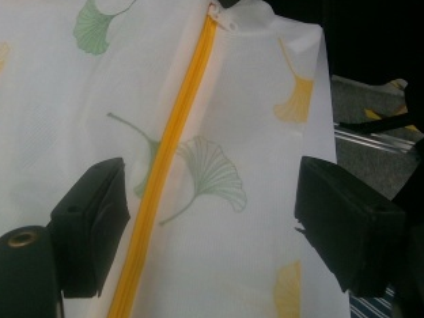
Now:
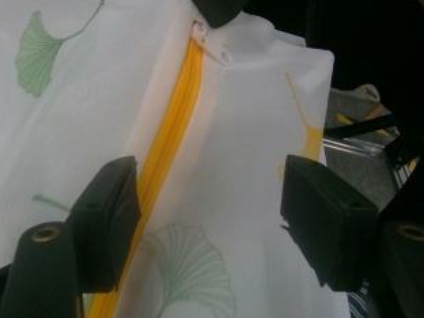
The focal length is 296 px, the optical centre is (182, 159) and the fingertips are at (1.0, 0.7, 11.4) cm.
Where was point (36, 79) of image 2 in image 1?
[92, 44]
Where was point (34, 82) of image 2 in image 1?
[91, 46]
